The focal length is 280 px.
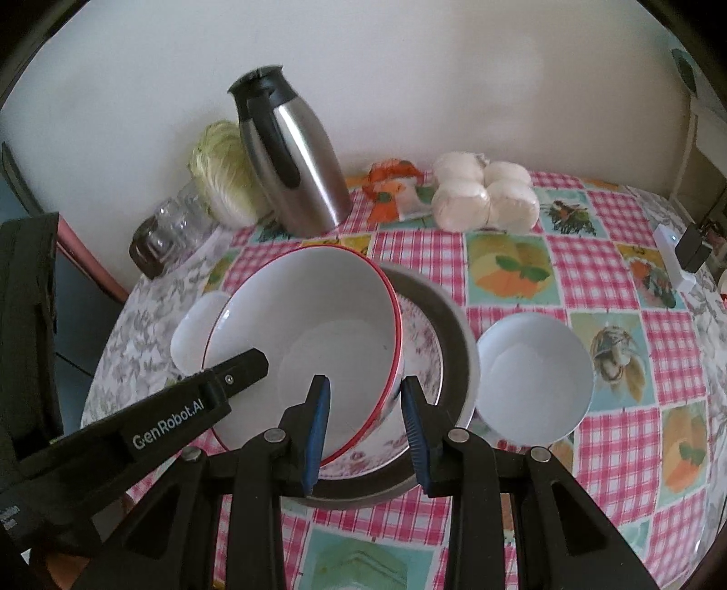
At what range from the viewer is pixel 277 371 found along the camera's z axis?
0.169 meters

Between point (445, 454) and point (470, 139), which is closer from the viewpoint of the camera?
point (445, 454)

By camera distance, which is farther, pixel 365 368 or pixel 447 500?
pixel 447 500

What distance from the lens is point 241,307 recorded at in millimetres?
155

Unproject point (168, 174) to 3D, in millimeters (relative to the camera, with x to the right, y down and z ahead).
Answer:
(-525, -374, 551)

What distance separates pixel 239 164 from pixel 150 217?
316 mm

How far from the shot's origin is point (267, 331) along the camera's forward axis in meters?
0.168

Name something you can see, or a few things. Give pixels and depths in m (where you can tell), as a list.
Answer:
- steel thermos jug (296, 163)
- napa cabbage (222, 175): 0.369 m
- orange snack packet (391, 190): 0.372 m

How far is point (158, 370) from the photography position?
36.4 centimetres

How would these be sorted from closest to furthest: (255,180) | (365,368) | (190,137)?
1. (365,368)
2. (255,180)
3. (190,137)

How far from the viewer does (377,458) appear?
188mm

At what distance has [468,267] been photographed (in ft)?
1.047

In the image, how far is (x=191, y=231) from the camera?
48.1cm

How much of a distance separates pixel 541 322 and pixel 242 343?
0.781ft

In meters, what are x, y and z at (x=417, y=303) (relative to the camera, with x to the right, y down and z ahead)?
(0.049, -0.008, 0.247)

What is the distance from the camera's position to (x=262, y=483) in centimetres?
5.7

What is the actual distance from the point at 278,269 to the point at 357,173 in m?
0.451

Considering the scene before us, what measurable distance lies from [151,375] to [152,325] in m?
0.118
